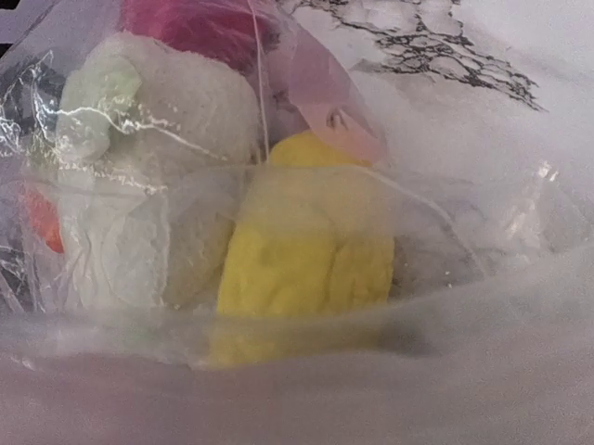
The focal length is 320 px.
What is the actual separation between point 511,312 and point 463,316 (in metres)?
0.016

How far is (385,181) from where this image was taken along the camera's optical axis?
0.108 meters

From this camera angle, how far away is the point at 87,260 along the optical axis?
0.333 ft

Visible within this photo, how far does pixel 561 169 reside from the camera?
75mm

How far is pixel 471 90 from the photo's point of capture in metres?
0.094

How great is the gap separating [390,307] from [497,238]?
0.042m

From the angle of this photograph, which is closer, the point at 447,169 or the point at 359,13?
the point at 447,169

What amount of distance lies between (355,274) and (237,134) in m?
0.061

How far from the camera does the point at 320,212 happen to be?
0.099m

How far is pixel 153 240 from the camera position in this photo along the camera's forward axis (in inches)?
3.72

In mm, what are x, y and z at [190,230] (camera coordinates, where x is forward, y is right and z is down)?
(95, -30, 3)

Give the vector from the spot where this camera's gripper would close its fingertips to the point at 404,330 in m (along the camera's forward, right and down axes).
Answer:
(0.003, 0.037, -0.016)

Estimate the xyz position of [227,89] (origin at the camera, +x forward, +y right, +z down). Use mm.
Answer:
(107, -22, -47)

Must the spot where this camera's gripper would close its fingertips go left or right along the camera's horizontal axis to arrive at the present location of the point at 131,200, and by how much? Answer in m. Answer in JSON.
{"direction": "left", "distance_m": 0.053}

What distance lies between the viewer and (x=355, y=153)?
4.33 inches

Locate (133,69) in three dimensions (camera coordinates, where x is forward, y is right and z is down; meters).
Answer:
(0.095, -0.055, -0.053)

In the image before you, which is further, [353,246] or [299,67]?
[299,67]

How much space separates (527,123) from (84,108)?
0.156 meters

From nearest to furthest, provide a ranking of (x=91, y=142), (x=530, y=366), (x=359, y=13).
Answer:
(x=530, y=366), (x=91, y=142), (x=359, y=13)

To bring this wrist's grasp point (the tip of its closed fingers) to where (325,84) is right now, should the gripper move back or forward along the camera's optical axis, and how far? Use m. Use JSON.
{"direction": "forward", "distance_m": 0.026}

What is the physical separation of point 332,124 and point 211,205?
0.052 meters

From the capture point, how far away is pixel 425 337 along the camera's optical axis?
93 mm

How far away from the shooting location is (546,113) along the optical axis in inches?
3.11

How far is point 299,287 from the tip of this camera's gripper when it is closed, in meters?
0.033

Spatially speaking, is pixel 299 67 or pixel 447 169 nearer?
pixel 447 169

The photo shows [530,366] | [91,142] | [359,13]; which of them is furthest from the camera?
[359,13]
